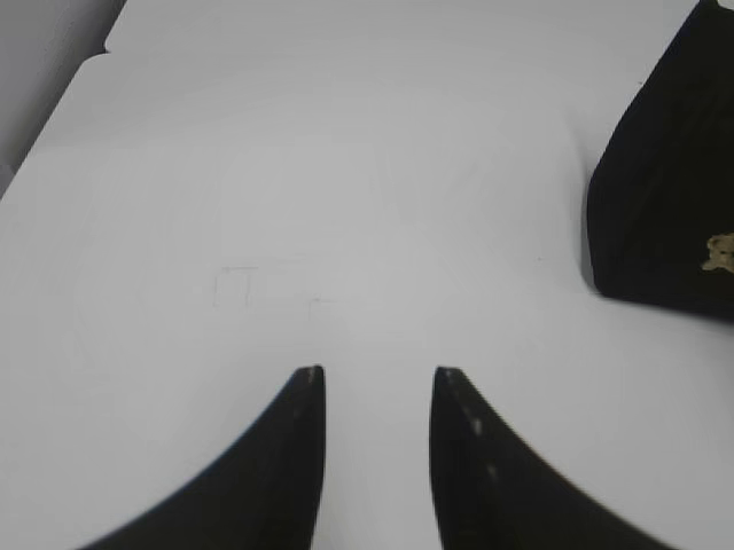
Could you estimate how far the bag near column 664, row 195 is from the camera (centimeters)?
The bag near column 664, row 195 sits about 32.9 centimeters away.
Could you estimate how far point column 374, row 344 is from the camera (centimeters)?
Point column 374, row 344 sits about 36.7 centimeters away.
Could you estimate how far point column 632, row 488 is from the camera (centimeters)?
Point column 632, row 488 sits about 30.9 centimeters away.
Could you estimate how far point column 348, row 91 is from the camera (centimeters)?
Point column 348, row 91 sits about 56.6 centimeters away.
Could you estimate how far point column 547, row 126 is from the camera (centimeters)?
Point column 547, row 126 sits about 52.2 centimeters away.
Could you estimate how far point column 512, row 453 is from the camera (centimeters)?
Point column 512, row 453 sits about 8.5 centimeters away.
